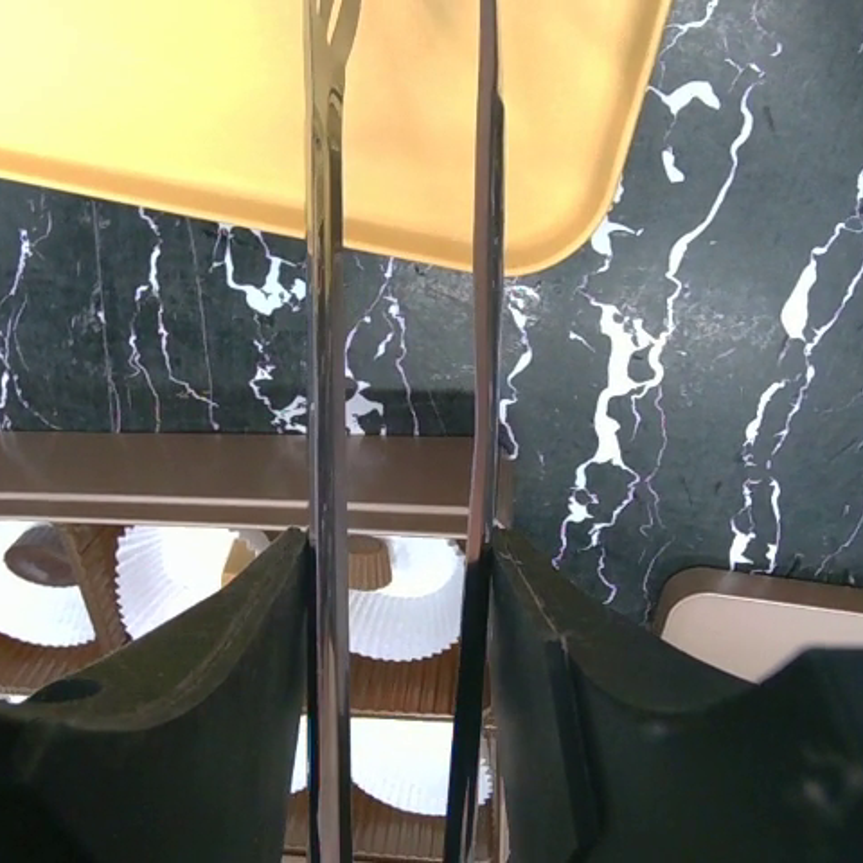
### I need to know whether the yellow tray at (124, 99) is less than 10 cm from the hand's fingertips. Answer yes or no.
No.

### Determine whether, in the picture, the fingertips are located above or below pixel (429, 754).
Above.

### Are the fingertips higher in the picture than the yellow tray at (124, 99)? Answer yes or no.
No.

